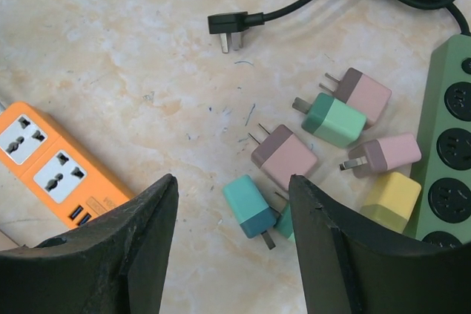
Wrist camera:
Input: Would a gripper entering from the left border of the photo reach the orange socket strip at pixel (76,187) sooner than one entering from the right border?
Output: yes
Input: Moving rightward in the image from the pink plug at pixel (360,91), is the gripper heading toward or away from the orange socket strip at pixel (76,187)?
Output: away from
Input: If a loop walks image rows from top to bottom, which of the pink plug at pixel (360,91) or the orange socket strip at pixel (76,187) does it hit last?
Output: the orange socket strip
